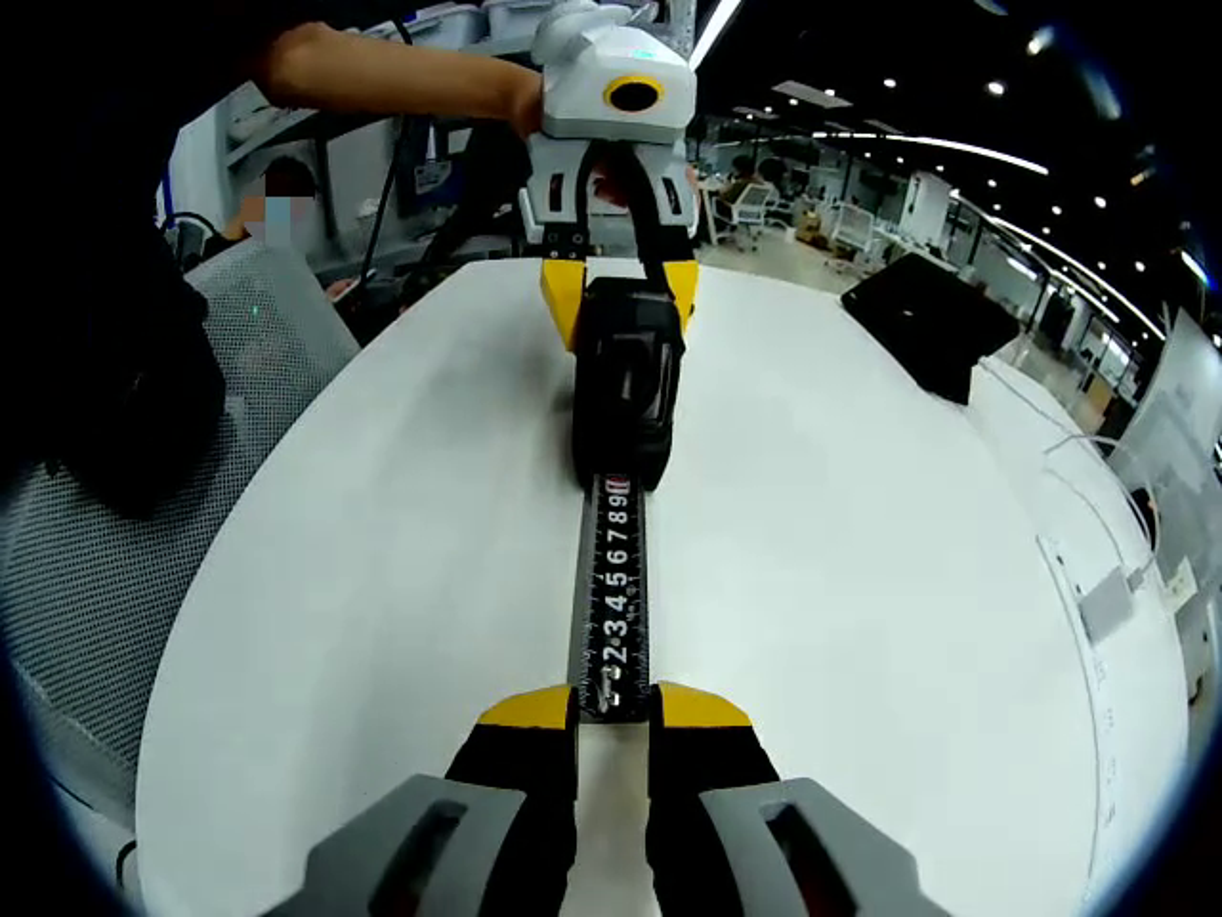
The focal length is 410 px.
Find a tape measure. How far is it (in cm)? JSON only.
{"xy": [613, 597], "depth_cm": 14.1}
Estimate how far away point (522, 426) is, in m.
0.229
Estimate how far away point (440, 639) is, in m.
0.139
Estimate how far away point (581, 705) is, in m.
0.114
